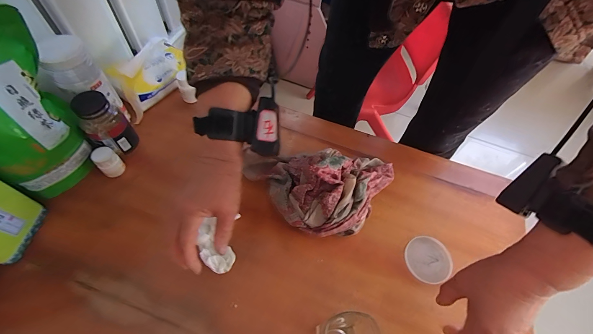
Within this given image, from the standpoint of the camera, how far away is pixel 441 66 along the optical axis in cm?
54.8

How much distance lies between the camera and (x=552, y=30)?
0.347m

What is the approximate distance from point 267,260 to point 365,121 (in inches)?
24.40

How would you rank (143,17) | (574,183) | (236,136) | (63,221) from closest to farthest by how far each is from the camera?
(574,183), (236,136), (63,221), (143,17)

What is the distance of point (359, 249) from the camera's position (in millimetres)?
443

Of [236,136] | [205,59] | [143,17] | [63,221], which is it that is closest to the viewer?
[205,59]

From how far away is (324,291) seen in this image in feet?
1.343

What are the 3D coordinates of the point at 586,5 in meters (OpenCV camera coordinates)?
(0.336, -0.187, 0.322)

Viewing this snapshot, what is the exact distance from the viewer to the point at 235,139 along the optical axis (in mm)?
336

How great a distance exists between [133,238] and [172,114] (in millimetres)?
250

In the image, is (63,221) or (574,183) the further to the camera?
(63,221)

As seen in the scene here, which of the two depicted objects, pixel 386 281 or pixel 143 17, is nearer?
pixel 386 281

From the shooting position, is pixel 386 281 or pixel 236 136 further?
pixel 386 281

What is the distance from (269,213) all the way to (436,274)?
0.278 m

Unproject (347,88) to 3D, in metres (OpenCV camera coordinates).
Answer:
(0.111, -0.172, 0.607)

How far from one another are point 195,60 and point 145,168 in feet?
0.869

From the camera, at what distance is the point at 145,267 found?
1.367ft

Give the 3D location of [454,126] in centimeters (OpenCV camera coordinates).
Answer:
(30.4, -7.8, 53.3)

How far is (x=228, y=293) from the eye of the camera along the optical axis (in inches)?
15.56

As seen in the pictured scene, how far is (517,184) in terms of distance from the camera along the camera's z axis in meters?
0.303

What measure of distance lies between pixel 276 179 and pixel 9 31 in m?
0.383

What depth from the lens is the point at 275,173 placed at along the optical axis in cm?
47.5

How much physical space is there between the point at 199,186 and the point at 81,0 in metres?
0.404
